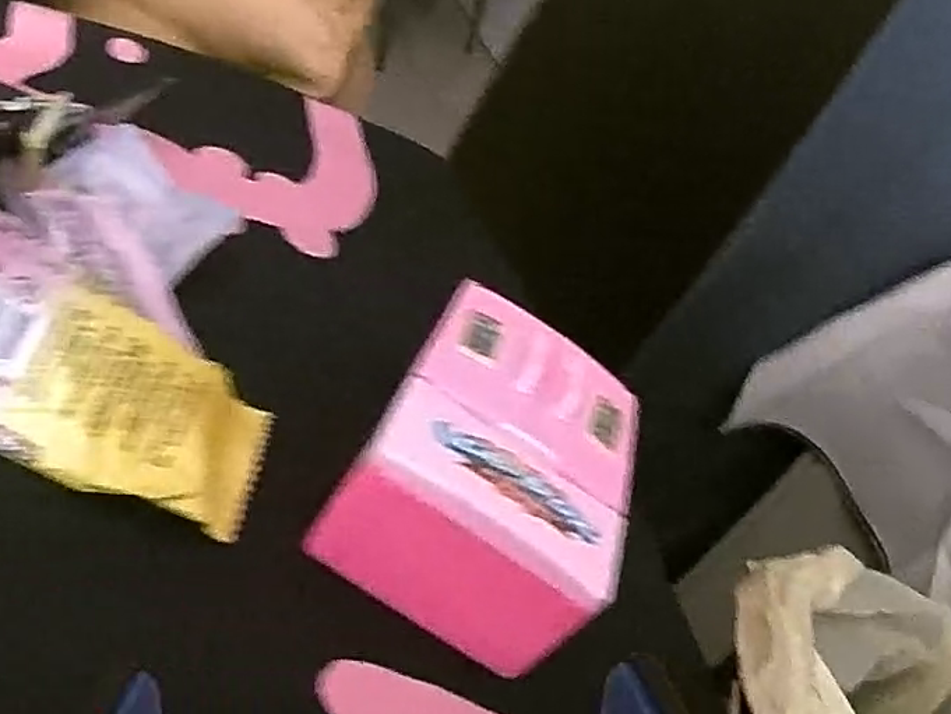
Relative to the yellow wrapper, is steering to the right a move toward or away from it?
away from

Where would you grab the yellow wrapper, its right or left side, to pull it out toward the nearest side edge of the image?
left

